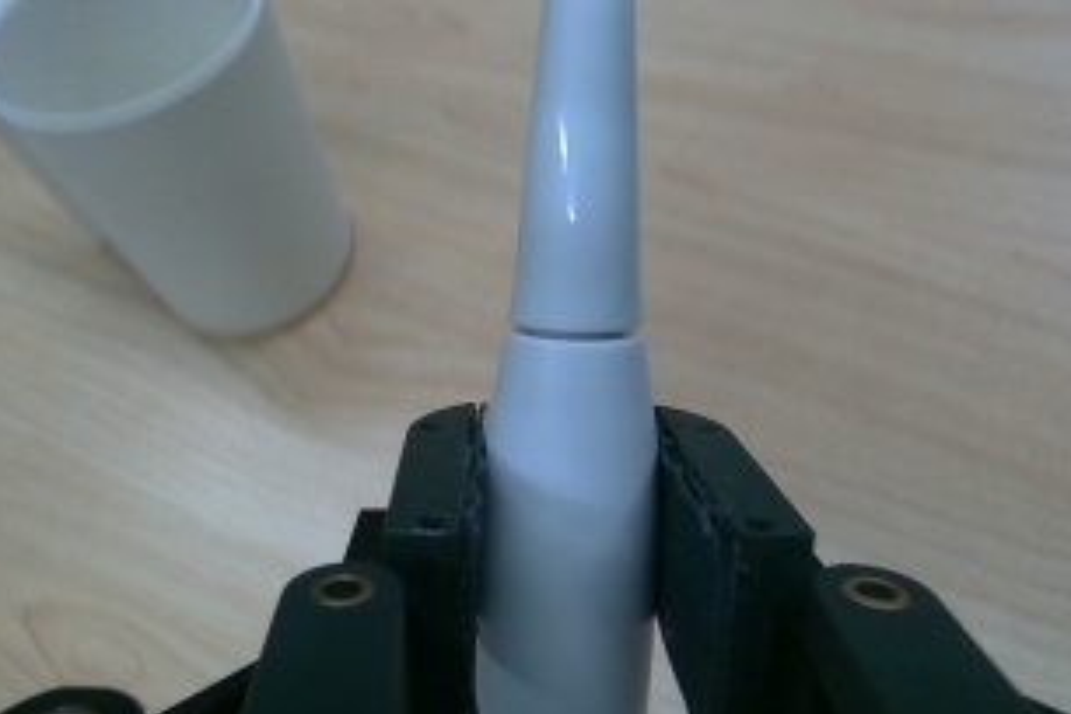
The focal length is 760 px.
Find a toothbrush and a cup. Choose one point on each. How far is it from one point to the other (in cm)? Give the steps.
Toothbrush: at (572, 428), depth ≈ 8.6 cm
Cup: at (173, 180), depth ≈ 19.3 cm
Gap across the image ≈ 11.0 cm
Depth gap = 19.3 - 8.6 = 10.7 cm
Distance = √(gap across the image² + depth gap²) = √(11.0² + 10.7²) = 15.3 cm
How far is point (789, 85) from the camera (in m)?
0.286
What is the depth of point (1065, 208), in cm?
24.5
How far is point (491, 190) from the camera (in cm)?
28.0
